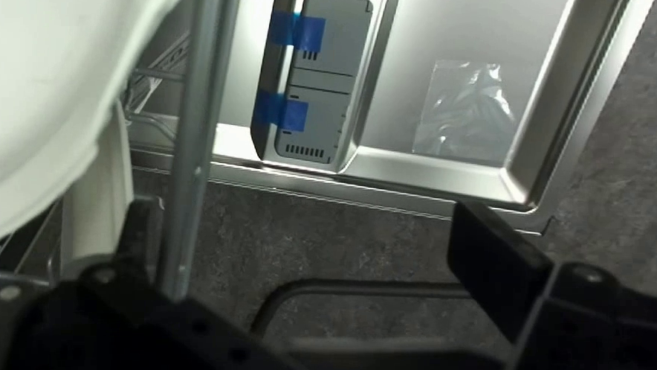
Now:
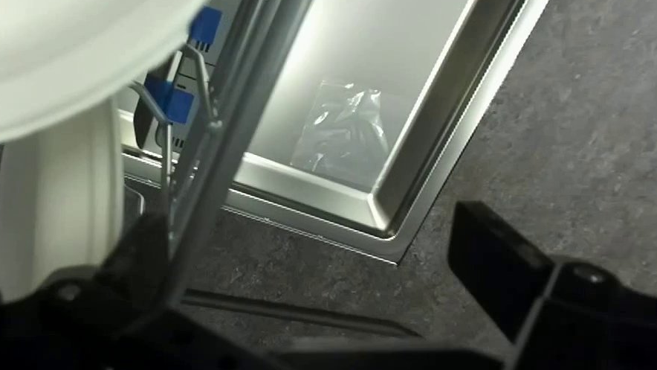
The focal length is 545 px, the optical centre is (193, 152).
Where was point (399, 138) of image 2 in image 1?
[527, 108]
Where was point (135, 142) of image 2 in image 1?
[254, 154]
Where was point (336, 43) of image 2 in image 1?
[445, 24]
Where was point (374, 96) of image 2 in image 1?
[494, 70]
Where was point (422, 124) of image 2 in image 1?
[551, 90]
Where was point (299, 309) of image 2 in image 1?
[433, 285]
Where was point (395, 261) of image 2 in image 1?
[539, 232]
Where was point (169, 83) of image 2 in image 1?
[281, 95]
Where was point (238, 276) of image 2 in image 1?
[366, 261]
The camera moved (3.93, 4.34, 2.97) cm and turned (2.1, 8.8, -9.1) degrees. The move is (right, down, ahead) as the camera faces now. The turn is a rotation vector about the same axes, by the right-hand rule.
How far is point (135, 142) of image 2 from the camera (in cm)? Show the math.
Match in image 1: (254, 154)
Lens distortion: small
With the camera's turn undone = (254, 154) rotated by (-2.1, -8.8, 9.1) degrees = (168, 177)
Parallax in y = 177 − 142 = 35 px
Pixels from centre = 177 − 152 = 25 px
Depth = (focal length × move down − pixels from centre × move ahead) ÷ parallax = (545 × 4.34 − 25 × 2.97) ÷ 35 = (2365.3 − 74.25) ÷ 35 = 2291.05 ÷ 35 = 65.5 cm
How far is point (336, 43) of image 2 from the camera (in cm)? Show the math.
Match in image 1: (445, 24)
Lens distortion: small
With the camera's turn undone = (445, 24) rotated by (-2.1, -8.8, 9.1) degrees = (363, 84)
Parallax in y = 84 − 43 = 41 px
Pixels from centre = 84 − 152 = -68 px
Depth = (focal length × move down − pixels from centre × move ahead) ÷ parallax = (545 × 4.34 − (-68) × 2.97) ÷ 41 = (2365.3 − (-201.96)) ÷ 41 = 2567.26 ÷ 41 = 62.6 cm
